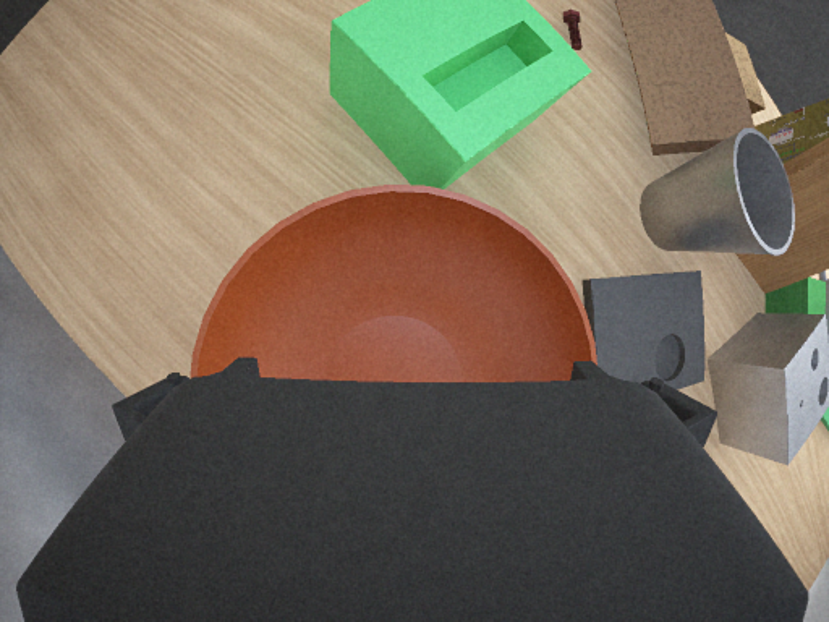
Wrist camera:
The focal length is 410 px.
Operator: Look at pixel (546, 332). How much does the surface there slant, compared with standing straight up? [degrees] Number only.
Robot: 36
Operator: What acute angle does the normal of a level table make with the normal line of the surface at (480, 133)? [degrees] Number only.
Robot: 0
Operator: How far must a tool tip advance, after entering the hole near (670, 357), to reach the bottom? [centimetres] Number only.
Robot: 0.6
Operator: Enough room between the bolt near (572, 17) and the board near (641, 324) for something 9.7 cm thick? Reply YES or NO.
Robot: YES
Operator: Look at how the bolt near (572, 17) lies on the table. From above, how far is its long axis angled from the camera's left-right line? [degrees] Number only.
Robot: 89
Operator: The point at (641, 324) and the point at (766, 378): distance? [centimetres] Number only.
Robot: 10.7
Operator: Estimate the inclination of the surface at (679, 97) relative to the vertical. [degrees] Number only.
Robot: 45
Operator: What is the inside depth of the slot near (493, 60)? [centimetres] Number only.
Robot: 2.2
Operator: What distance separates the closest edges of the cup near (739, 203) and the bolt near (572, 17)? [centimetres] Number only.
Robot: 10.5
